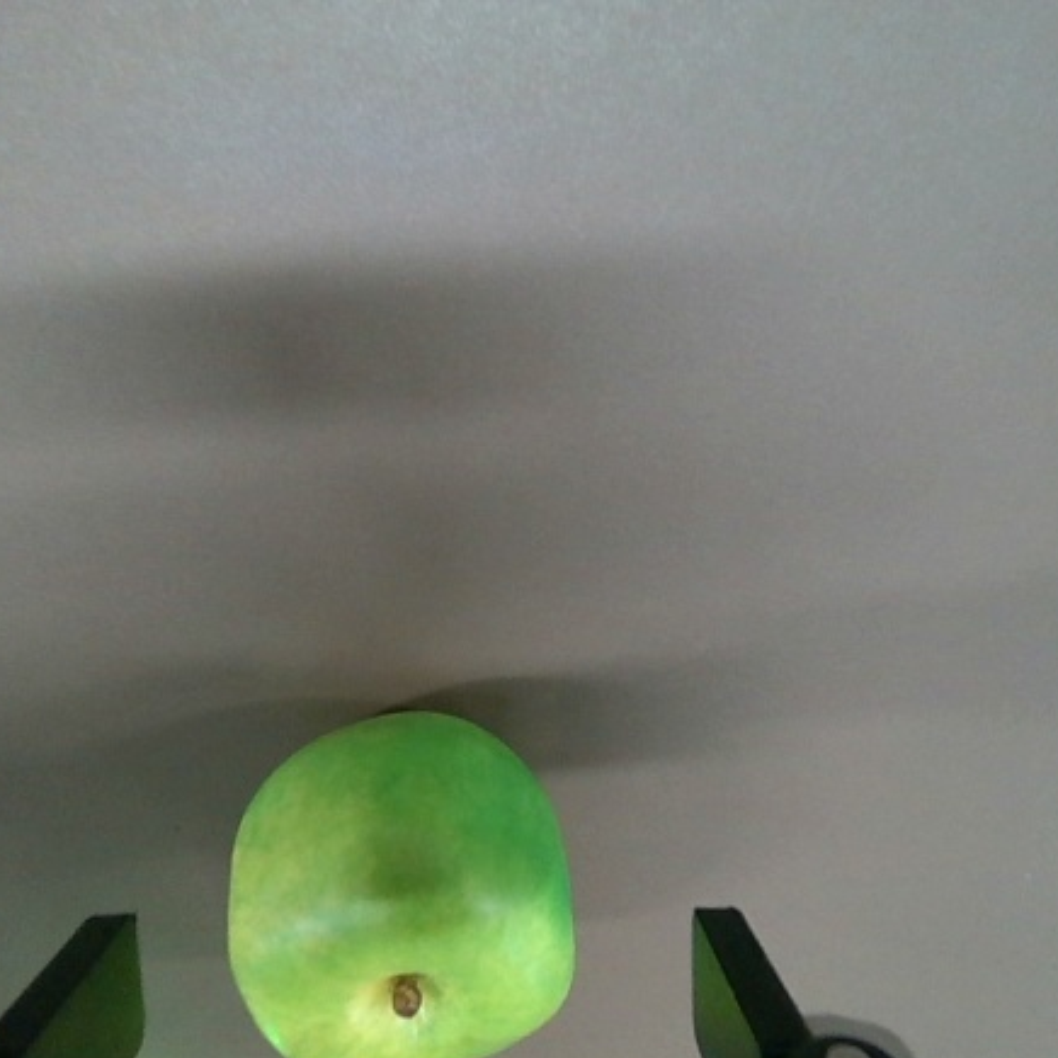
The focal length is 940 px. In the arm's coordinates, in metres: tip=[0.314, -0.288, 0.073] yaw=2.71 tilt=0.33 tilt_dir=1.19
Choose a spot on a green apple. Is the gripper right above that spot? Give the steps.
Green apple: pixel (401, 901)
Spot straight below the gripper: (421, 805)
Error right in the image ~ -0.004 m
Error up in the image ~ -0.011 m
Image right, in the arm's axes = (cos(yaw), sin(yaw)) = (cos(2.71), sin(2.71)) = (-0.908, 0.418)
Image up, in the arm's axes = (-sin(yaw), cos(yaw)) = (-0.418, -0.908)
Move = error right * image right + error up * image up = -0.004 * (-0.908, 0.418) + (-0.011) * (-0.418, -0.908) = (0.008, 0.008) m
Goal = tip + move = (0.314, -0.288) + (0.008, 0.008) = (0.322, -0.280) m
Distance to move = sqrt(0.008**2 + 0.008**2) = 0.011 m
Lined up (within 0.02 m)? 0.011 < 0.02, so yes
